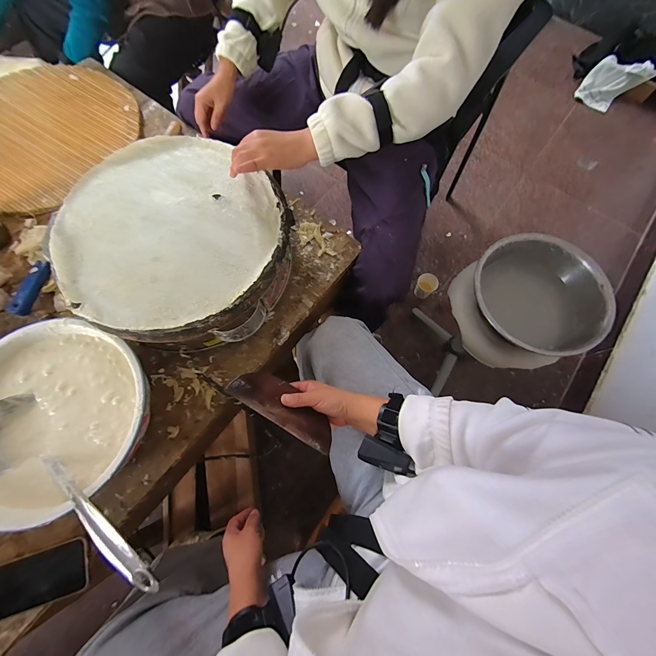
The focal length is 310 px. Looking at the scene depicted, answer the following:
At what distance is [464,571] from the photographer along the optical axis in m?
0.202

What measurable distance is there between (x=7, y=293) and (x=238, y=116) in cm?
62.3

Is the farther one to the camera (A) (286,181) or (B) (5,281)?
(A) (286,181)

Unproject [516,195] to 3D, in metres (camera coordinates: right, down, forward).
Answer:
(0.842, -0.590, 1.365)

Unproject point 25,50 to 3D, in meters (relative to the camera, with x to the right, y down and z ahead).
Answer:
(-1.082, -0.991, 1.095)

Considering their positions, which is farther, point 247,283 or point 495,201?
point 495,201

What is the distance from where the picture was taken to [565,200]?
1.339 meters

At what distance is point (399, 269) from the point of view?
63.2 centimetres

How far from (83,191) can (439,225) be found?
3.832 feet

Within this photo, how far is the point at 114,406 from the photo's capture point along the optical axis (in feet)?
1.591

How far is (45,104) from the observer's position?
76.8cm

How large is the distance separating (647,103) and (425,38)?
76.16 inches

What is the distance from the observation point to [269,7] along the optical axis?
59.3cm

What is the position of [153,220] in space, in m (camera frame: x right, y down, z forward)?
(-0.283, -0.175, 0.498)

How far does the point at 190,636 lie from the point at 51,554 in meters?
0.275

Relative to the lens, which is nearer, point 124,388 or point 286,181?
point 124,388

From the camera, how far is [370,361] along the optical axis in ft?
1.765

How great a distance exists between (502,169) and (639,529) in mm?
1644

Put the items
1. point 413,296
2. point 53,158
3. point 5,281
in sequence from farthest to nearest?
1. point 413,296
2. point 53,158
3. point 5,281

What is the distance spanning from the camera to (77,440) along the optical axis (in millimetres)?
467

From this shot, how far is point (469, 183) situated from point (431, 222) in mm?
296

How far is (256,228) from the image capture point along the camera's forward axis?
0.507 m

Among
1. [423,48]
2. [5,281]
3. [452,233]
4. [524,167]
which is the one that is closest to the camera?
[423,48]
